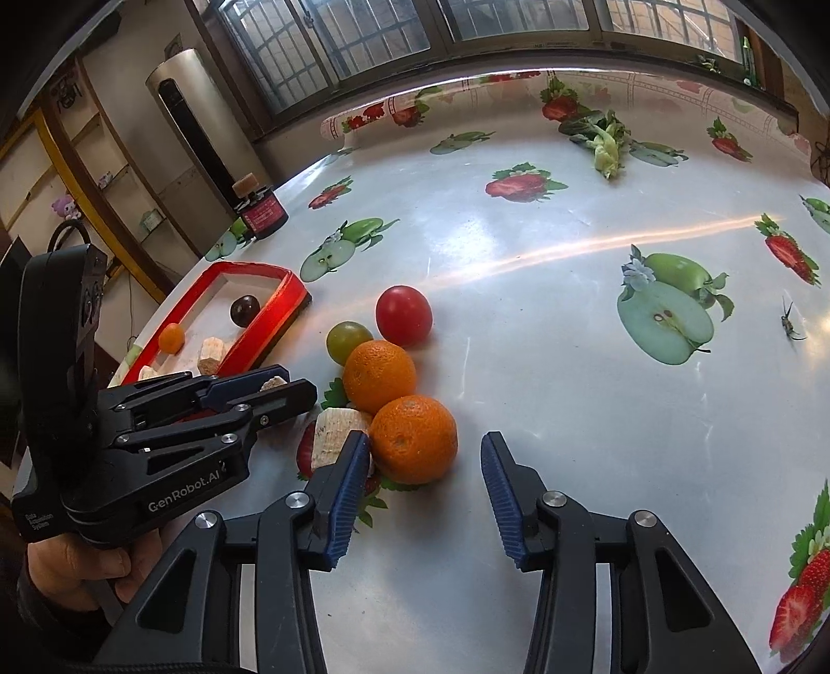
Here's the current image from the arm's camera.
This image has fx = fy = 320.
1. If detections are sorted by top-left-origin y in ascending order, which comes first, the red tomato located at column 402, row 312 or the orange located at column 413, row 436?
The red tomato
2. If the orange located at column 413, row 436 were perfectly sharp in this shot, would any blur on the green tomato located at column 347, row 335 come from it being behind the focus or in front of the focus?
Behind the focus
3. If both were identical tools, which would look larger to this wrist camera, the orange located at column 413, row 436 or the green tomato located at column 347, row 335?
The orange
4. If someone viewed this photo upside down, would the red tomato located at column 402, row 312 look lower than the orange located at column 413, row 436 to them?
Yes
